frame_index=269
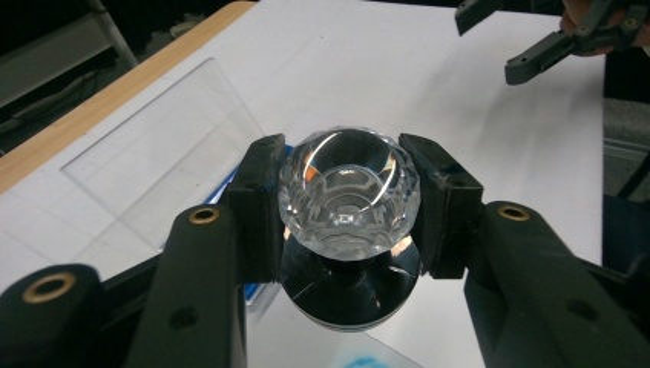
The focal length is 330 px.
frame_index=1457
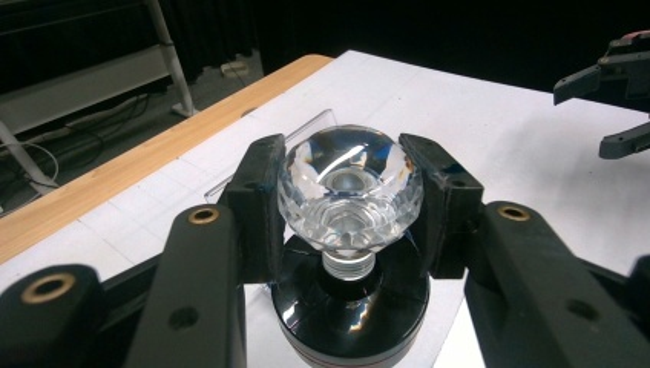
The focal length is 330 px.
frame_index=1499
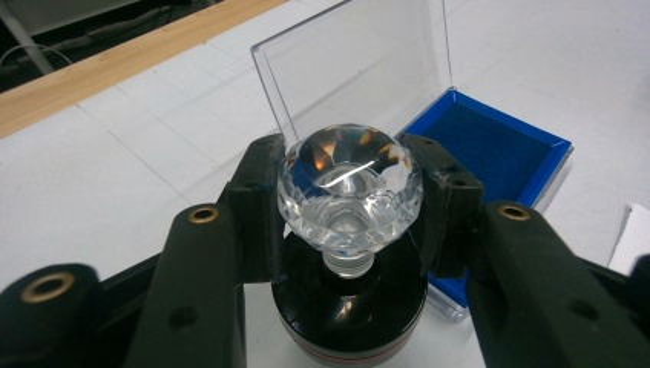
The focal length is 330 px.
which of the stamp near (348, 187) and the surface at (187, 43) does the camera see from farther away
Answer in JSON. {"value": "surface at (187, 43)"}
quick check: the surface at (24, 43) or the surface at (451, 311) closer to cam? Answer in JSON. {"value": "surface at (451, 311)"}
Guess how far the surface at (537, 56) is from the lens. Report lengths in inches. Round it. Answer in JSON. {"value_in": 12}
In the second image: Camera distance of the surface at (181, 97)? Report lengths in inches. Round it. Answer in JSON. {"value_in": 68}
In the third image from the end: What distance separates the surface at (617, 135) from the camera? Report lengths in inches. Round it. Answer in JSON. {"value_in": 46}
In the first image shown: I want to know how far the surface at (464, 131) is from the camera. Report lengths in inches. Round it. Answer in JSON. {"value_in": 12}
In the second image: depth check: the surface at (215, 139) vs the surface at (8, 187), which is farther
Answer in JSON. {"value": "surface at (8, 187)"}
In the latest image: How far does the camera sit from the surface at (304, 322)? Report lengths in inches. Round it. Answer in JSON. {"value_in": 4}
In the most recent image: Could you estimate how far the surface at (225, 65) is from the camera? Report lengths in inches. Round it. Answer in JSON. {"value_in": 11}
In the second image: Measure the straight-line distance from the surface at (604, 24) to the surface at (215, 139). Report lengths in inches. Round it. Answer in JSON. {"value_in": 30}
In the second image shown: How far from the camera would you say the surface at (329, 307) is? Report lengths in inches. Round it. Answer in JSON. {"value_in": 4}
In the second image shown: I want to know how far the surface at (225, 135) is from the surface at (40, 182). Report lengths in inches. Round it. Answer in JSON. {"value_in": 58}
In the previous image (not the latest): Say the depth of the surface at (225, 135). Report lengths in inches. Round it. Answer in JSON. {"value_in": 17}
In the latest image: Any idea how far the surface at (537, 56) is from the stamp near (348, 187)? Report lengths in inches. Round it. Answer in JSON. {"value_in": 12}
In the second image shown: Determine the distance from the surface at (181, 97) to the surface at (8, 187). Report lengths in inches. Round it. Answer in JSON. {"value_in": 33}
